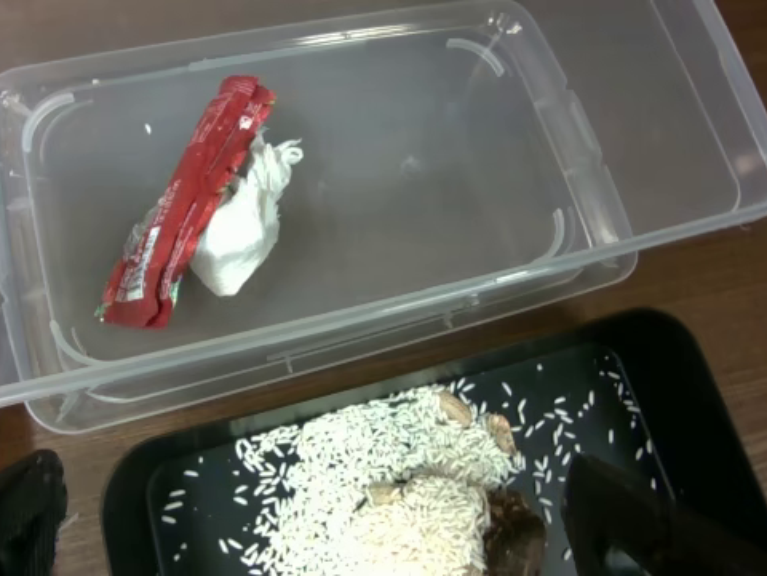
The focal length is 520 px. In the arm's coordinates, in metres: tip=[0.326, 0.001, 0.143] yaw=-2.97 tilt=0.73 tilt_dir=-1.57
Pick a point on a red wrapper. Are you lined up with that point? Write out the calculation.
Red wrapper: pixel (182, 199)
Going straight down, the gripper lands at: (265, 456)
Gap right in the image ~ -0.042 m
Gap up in the image ~ 0.105 m
Image right, in the arm's axes = (cos(yaw), sin(yaw)) = (cos(-2.97), sin(-2.97)) = (-0.985, -0.171)
Image up, in the arm's axes = (-sin(yaw), cos(yaw)) = (0.171, -0.985)
Move = gap right * image right + gap up * image up = -0.042 * (-0.985, -0.171) + 0.105 * (0.171, -0.985) = (0.059, -0.096) m
Target = tip + move = (0.326, 0.001) + (0.059, -0.096) = (0.385, -0.095) m
Length of the move = sqrt(0.059**2 + (-0.096)**2) = 0.113 m
Lined up (within 0.02 m)? 0.113 >= 0.02, so no
